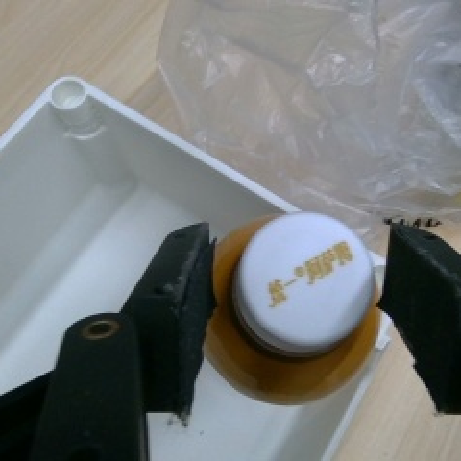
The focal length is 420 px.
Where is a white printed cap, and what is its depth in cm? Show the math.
Location: (304, 273)
Edges: (273, 346), (335, 220)
Size in pixels = sqrt((335 - 273)^2 + (346 - 220)^2) = 140 px
True size: about 2.9 cm
Distance from the camera = focal length * true size / size in pixels = 420 * 2.9 / 140 = 8.7 cm
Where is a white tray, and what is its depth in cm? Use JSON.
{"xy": [22, 258], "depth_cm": 24.0}
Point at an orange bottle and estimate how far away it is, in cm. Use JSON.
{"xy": [292, 329], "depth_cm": 8.2}
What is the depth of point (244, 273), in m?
0.085
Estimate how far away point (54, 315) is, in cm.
24.4
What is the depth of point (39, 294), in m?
0.247
